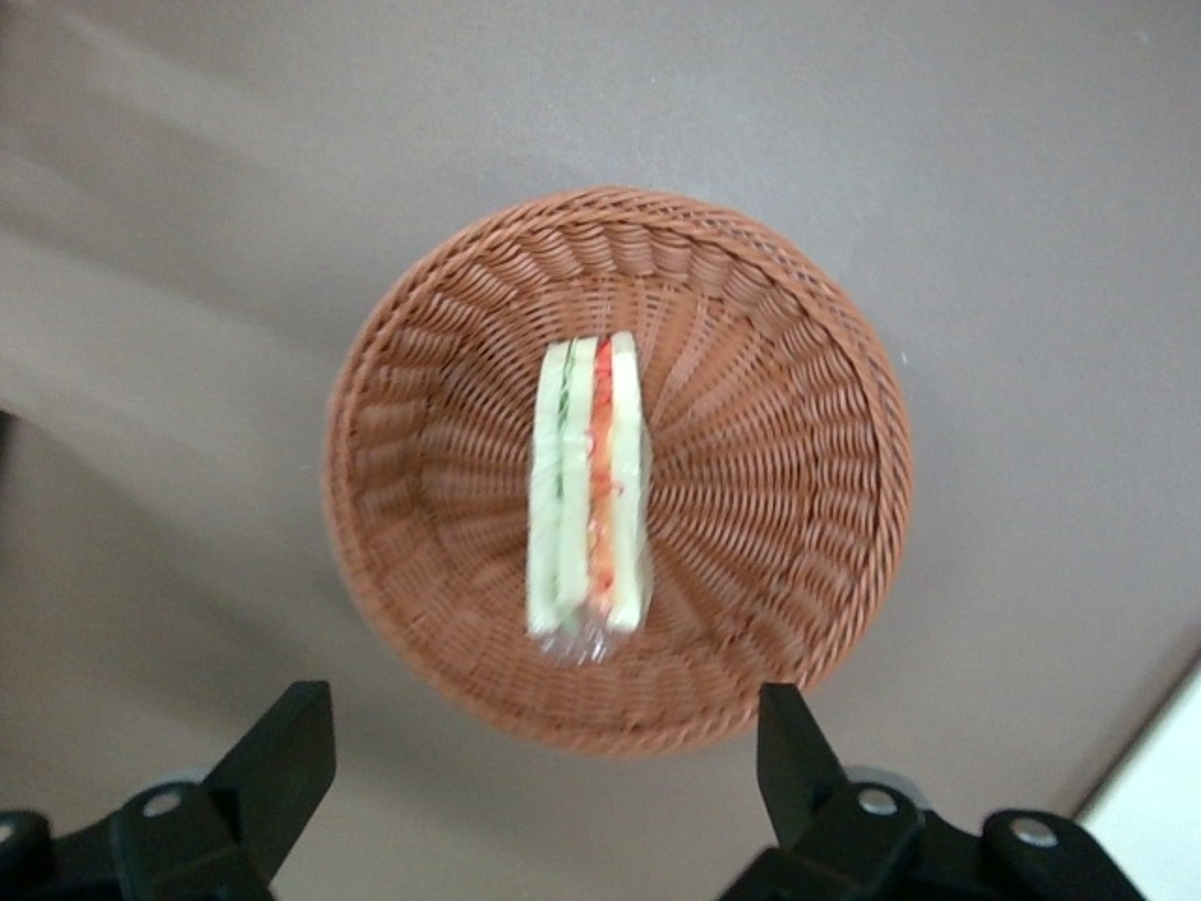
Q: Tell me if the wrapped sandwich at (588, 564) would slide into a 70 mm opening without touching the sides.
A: yes
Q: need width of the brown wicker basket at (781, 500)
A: Close to 288 mm.
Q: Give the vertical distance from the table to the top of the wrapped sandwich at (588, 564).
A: Its top is 130 mm up.
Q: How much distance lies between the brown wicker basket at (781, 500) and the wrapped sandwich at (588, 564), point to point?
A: Somewhere around 141 mm.
